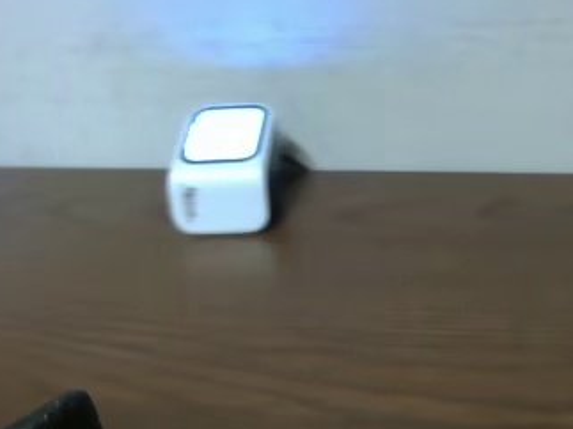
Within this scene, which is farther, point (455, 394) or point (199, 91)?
point (199, 91)

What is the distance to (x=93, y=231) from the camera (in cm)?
57.1

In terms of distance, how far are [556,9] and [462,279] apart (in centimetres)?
25.9

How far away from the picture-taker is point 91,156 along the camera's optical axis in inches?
27.67

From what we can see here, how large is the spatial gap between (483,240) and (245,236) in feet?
0.69

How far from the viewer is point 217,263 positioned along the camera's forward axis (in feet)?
1.62

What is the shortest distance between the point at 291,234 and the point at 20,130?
14.88 inches

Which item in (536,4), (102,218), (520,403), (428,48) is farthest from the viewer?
(102,218)

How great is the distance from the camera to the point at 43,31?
642mm

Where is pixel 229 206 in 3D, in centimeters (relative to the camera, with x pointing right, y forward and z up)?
(-4.6, 50.4, 0.7)

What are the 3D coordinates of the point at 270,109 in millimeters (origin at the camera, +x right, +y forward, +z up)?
(-13, 556, 100)

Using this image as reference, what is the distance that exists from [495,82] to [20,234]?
1.548 ft

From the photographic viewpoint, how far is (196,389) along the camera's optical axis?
1.206ft

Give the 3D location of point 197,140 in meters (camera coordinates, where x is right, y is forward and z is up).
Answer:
(-0.077, 0.536, 0.066)

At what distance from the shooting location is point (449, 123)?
55.9 cm

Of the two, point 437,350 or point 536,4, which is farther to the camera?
point 536,4

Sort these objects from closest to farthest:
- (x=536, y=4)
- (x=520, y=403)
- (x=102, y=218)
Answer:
(x=520, y=403)
(x=536, y=4)
(x=102, y=218)

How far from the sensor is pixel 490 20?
500 mm

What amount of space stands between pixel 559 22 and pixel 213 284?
14.83 inches

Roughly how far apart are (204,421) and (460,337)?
16.9 centimetres

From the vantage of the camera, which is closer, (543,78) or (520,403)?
(520,403)

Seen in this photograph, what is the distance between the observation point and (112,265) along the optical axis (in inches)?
20.16

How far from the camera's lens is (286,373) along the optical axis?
36.8cm
